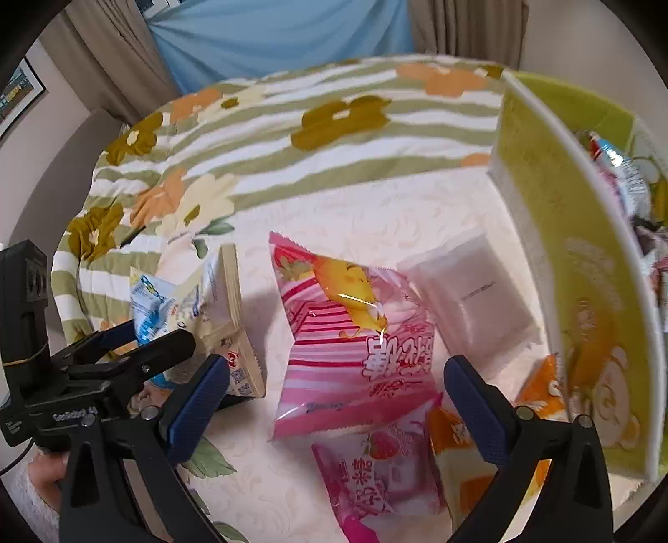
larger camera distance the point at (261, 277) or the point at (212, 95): The point at (212, 95)
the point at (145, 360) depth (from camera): 10.1 centimeters
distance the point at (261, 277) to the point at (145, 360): 14.4 centimeters
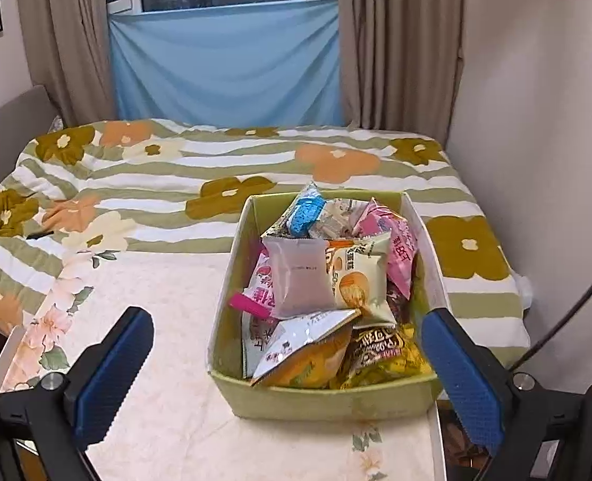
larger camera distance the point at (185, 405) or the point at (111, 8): The point at (111, 8)
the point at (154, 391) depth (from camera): 37.5 centimeters
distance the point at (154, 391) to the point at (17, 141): 151.8 centimeters
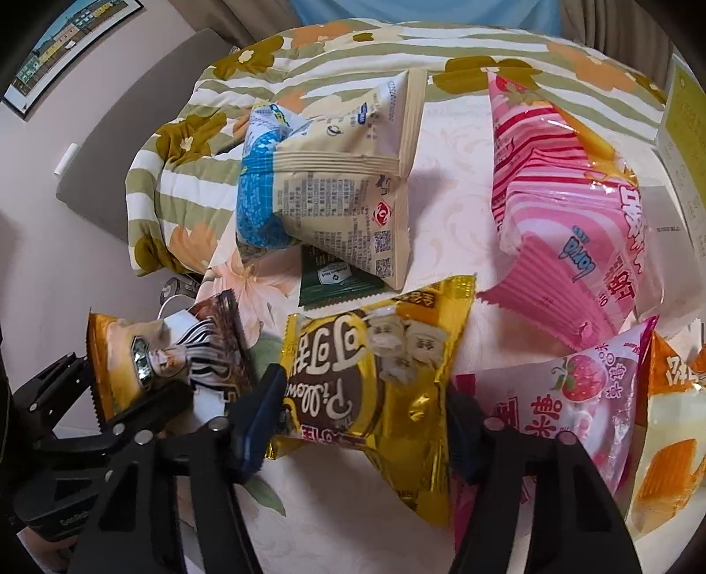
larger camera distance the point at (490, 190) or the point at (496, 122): The point at (490, 190)
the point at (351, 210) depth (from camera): 11.3 centimeters
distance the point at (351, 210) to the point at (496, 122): 7.5 centimeters
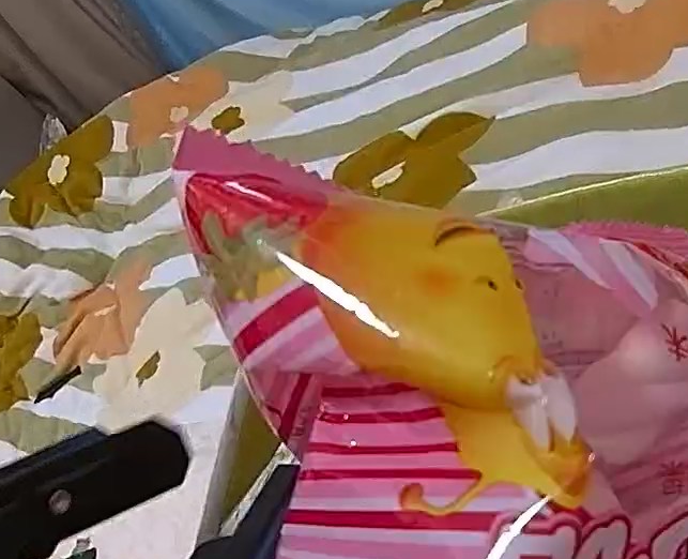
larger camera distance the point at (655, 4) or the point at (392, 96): The point at (392, 96)
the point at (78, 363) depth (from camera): 108.9 centimeters
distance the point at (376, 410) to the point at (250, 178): 4.0 centimeters
